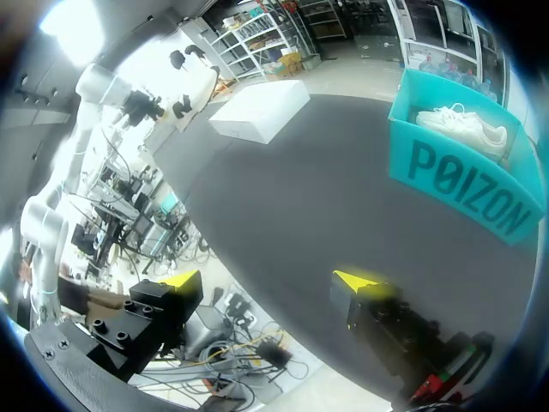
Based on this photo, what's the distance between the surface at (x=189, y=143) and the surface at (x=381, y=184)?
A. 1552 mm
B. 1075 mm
B
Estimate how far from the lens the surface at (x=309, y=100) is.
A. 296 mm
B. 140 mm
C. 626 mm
C
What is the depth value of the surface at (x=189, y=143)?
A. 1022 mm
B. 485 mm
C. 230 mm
A
